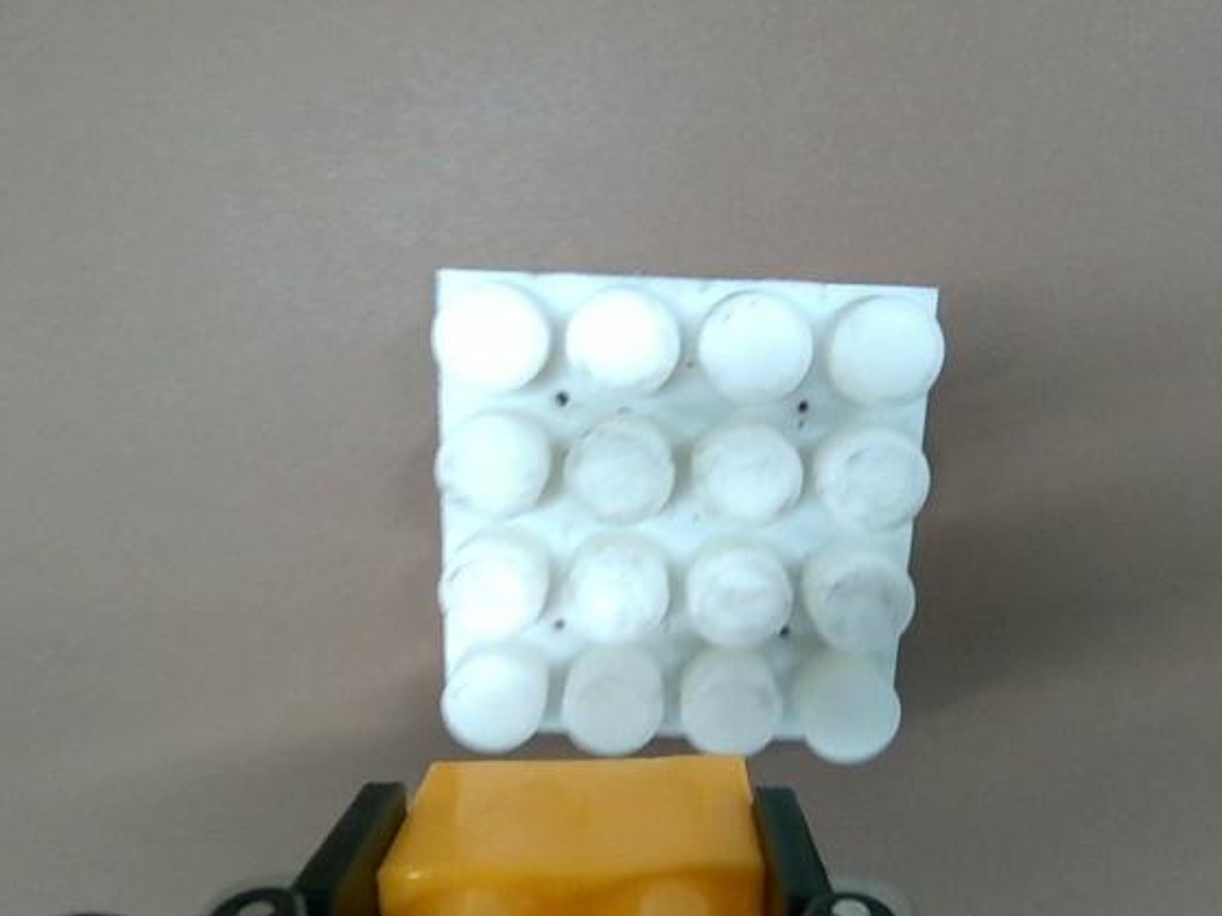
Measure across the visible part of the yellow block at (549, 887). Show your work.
True size ≈ 6.1 cm
Edge pixels: (379, 887), (761, 887)
Size in pixels = 761 − 379 = 382 px
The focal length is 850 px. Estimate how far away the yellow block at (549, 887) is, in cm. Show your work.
Depth = focal length × true size / size in pixels = 850 × 6.1 / 382 = 13.6 cm
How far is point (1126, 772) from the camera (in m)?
0.257
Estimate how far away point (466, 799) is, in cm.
15.4
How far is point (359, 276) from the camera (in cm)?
21.8
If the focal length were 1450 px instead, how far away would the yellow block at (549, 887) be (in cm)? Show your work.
Depth = focal length × true size / size in pixels = 1450 × 6.1 / 382 = 23.2 cm
